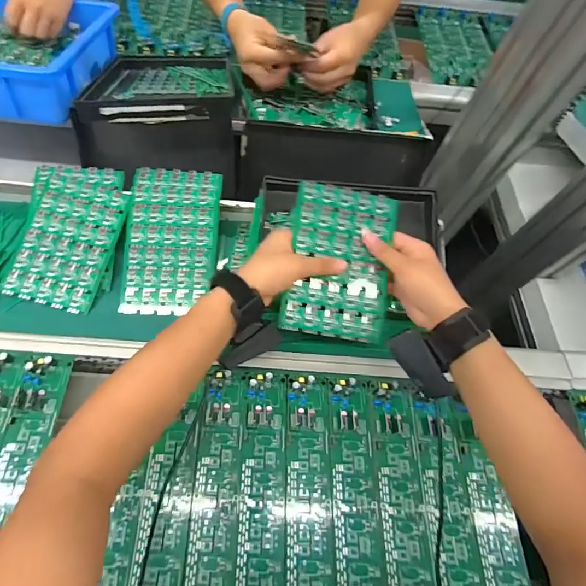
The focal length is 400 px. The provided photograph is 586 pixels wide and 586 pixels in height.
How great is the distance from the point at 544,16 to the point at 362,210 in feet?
0.859

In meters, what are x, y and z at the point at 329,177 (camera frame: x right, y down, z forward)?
(0.056, -0.191, 0.651)

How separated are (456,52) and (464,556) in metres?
0.897

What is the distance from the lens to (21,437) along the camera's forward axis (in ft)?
1.318

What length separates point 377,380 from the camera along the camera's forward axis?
0.487 m

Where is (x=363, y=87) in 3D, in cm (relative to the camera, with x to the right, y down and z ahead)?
(12.3, -37.1, 71.1)

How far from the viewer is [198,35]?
74.7 cm

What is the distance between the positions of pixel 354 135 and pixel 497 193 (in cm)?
41.0

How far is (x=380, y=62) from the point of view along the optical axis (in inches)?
30.48

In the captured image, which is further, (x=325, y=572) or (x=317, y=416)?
(x=317, y=416)

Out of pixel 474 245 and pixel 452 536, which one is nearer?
pixel 452 536

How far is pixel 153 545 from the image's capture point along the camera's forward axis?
1.246 feet

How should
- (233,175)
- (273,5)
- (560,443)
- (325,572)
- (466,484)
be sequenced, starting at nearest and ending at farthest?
(560,443)
(325,572)
(466,484)
(233,175)
(273,5)

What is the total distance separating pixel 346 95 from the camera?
698 millimetres

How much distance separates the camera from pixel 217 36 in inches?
30.03

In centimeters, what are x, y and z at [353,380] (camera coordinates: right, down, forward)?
(6.7, 9.9, 46.9)

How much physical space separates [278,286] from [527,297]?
0.547m

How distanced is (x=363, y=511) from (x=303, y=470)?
0.071 m

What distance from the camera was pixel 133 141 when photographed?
1.819ft

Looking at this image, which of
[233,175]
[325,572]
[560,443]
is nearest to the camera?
[560,443]

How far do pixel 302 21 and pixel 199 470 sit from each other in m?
0.872

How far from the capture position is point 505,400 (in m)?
0.352

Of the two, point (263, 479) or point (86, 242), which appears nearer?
point (263, 479)
